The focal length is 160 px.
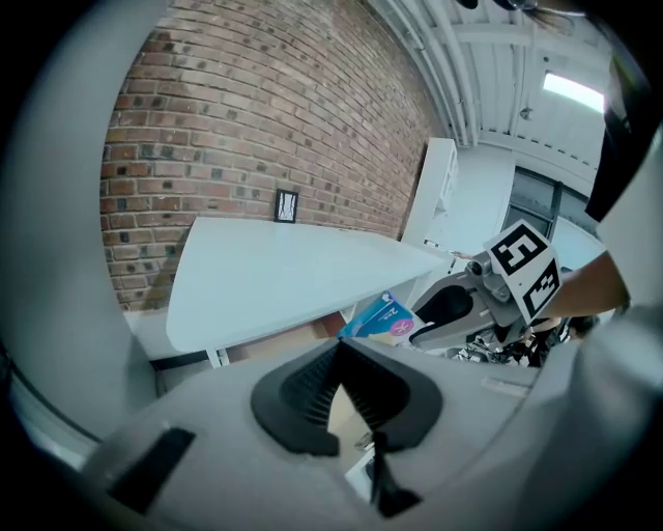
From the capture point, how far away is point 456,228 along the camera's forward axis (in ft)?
6.91

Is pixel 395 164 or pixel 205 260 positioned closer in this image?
pixel 205 260

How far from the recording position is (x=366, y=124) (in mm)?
804

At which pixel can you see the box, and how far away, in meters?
(383, 320), 0.165 meters

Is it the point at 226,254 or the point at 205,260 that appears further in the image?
the point at 226,254

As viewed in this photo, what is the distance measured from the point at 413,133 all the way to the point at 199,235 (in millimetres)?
1826

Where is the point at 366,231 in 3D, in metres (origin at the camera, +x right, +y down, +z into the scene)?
(0.248, -0.266, 1.264)

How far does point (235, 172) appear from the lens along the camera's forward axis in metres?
0.51

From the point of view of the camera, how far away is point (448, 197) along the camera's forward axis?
1622mm

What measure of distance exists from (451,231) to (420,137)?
154.9 cm

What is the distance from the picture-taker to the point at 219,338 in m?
0.12

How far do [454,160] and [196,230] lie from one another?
2285 millimetres

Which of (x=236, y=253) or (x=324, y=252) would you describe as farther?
(x=324, y=252)

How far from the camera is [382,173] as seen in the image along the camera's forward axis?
3.634 ft

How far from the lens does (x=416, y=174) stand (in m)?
1.50

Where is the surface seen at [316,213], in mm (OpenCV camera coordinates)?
(-110, -288, 859)

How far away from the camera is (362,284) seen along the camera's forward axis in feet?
1.01

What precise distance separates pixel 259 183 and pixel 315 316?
2.116ft
